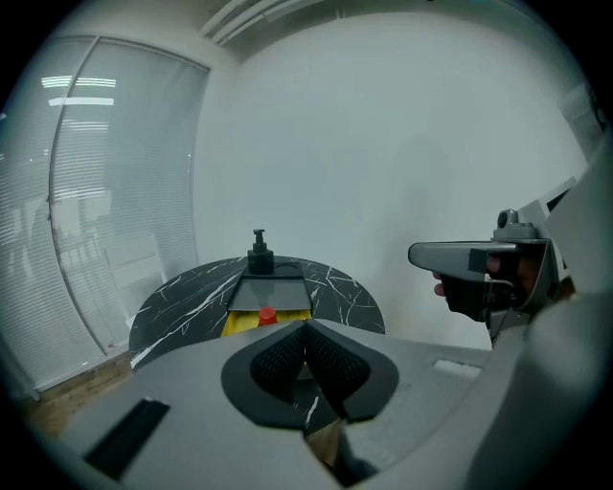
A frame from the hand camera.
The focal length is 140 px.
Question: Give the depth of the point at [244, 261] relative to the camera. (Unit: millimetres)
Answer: 727

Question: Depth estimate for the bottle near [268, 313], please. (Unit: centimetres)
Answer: 23.7

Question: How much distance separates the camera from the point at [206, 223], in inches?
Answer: 43.9

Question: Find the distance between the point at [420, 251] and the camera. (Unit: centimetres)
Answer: 12.6

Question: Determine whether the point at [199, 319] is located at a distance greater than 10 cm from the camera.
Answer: yes

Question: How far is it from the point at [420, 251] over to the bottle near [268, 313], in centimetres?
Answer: 24.5

